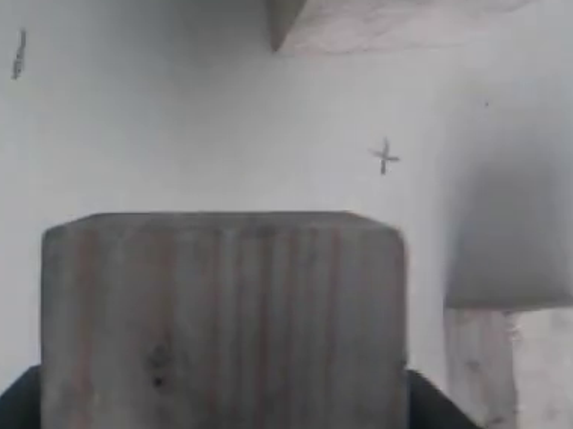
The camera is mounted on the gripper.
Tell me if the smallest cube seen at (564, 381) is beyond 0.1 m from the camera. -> yep
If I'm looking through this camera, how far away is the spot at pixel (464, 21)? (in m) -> 0.198
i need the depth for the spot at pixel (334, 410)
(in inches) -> 3.6
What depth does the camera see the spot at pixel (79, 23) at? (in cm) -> 20.3
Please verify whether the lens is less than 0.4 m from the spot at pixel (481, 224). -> yep
